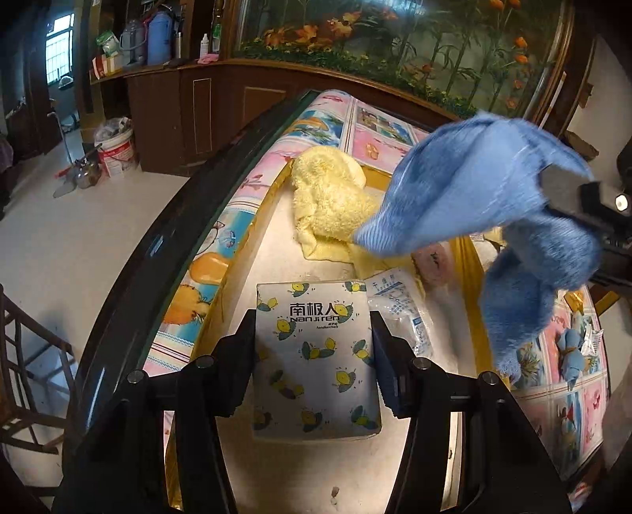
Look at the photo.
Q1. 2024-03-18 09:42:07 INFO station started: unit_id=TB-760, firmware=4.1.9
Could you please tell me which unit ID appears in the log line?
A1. The unit ID in the log line is TB-760.

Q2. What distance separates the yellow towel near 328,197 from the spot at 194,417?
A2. approx 154 mm

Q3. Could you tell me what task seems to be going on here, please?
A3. Grippers seem to be moving a printed packet and a blue cloth into or out of a tray.

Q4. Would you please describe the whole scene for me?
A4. A black gripper holds a white packet with a yellow and green print over a yellow-rimmed tray, which also has a yellow cloth and a clear-wrapped packet in it. Another gripper on the right holds a blue cloth above the colourfully covered table. Behind the table are a wooden cabinet and a floral panel, with a chair and a bucket on the pale floor to the left.

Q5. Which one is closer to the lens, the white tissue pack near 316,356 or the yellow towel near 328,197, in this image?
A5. The white tissue pack is the nearer one.

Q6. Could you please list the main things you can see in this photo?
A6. Printed packet, yellow cloth, blue cloth, tray, table, chair, bucket, grippers.

